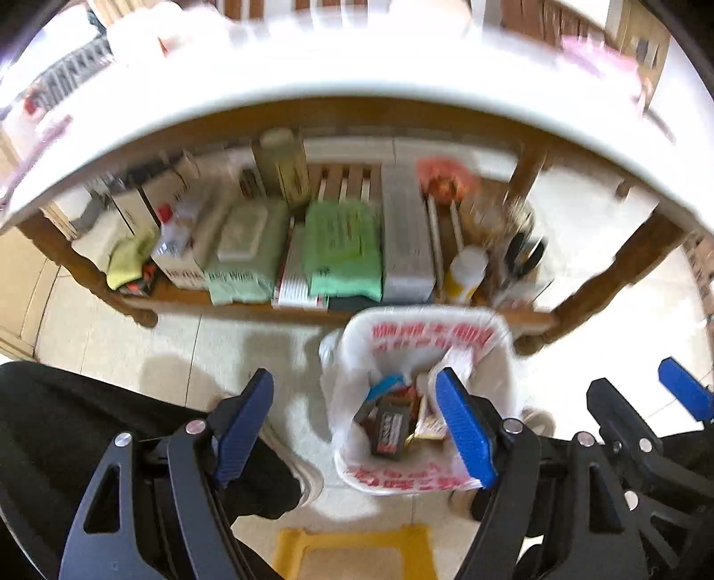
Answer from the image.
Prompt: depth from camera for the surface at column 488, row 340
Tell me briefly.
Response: Looks like 13.1 inches.

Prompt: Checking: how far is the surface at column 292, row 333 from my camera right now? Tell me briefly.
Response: It's roughly 22.1 inches from the lens.

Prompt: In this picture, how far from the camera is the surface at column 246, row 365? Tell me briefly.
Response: It's roughly 21.0 inches from the lens.

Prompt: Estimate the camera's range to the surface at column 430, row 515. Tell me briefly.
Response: 15.4 inches, roughly.

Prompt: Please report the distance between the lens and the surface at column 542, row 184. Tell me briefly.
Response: Maybe 30.7 inches.

